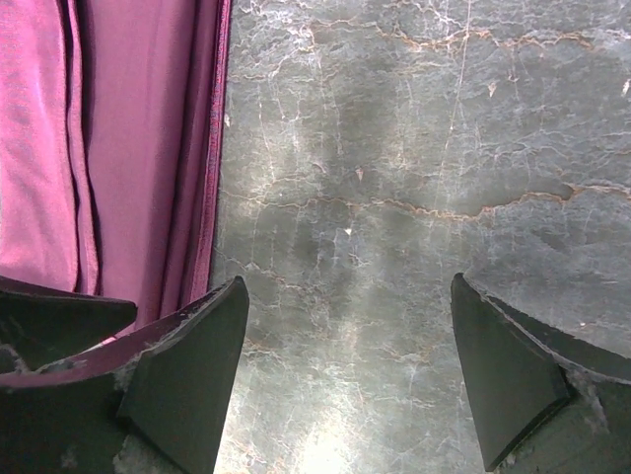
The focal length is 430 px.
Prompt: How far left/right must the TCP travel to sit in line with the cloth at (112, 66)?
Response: 0.127 m to the left.

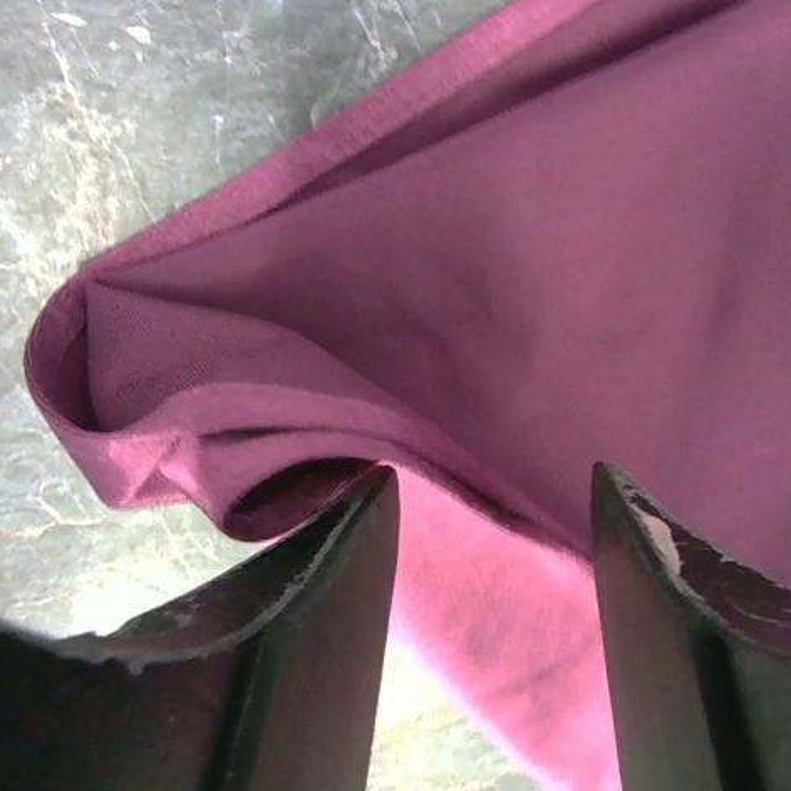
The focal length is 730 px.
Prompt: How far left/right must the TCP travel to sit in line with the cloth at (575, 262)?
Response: 0.019 m to the right.

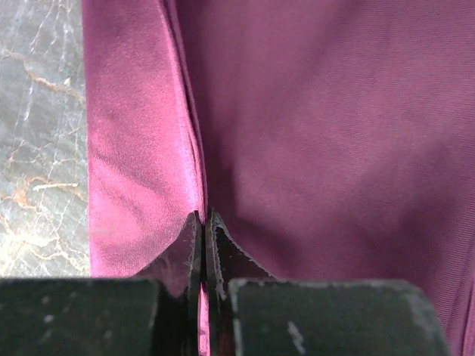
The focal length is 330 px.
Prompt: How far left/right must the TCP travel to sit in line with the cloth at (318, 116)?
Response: 0.046 m to the right.

